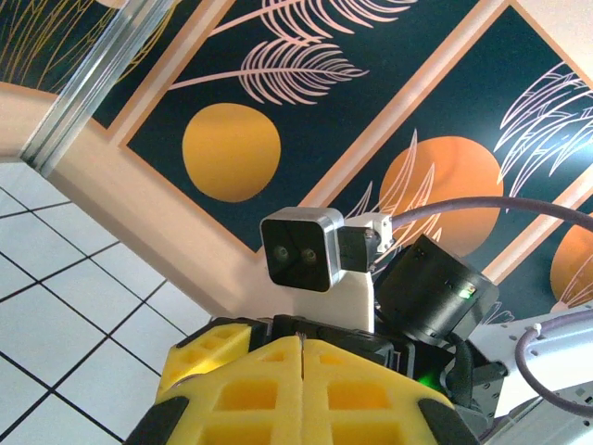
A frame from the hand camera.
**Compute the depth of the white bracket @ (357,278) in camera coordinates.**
19.5 cm

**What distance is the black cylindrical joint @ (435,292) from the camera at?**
24.1 cm

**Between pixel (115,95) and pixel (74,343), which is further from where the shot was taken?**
Pixel (115,95)

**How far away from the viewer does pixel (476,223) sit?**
68.3 cm

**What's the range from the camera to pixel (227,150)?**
66.3 cm

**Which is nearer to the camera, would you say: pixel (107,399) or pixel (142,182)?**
Pixel (107,399)

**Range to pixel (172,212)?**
68.6 cm

